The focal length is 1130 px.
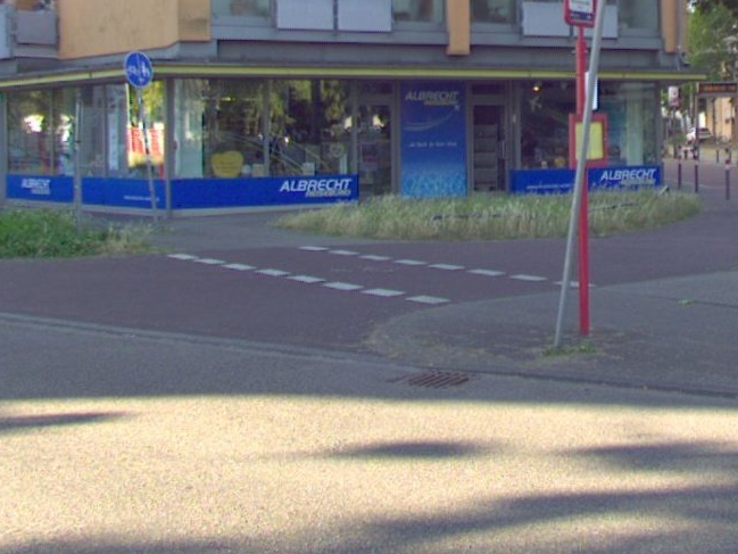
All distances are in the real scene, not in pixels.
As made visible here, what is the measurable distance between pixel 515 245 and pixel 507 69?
662 cm

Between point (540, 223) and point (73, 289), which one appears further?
point (540, 223)

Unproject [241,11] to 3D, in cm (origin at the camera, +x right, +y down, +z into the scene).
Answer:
(-232, -472, 2080)

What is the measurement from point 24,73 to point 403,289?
1509 centimetres

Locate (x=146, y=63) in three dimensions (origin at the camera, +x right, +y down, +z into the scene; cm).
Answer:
(-369, -348, 1921)

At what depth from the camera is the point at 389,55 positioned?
21.6 metres

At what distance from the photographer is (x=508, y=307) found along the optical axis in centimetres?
1075

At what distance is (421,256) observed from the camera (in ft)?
49.6

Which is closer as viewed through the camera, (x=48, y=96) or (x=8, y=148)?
(x=48, y=96)

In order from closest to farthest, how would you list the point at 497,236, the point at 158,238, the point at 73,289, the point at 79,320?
the point at 79,320
the point at 73,289
the point at 497,236
the point at 158,238

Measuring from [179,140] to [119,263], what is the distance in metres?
6.98

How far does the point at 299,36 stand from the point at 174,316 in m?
10.9

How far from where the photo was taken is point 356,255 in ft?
50.8

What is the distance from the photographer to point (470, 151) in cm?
2363

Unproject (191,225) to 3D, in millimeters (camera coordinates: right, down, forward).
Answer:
(-3084, -912, 20568)

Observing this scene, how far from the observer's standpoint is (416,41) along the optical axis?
70.6ft

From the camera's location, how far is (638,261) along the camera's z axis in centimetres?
1411

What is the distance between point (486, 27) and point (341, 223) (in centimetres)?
611

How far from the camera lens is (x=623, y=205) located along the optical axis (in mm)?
20201

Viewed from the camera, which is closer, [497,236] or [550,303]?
[550,303]

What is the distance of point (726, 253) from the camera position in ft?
47.1

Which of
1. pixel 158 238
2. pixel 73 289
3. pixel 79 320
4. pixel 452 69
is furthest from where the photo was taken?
pixel 452 69

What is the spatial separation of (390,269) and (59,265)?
13.9 feet
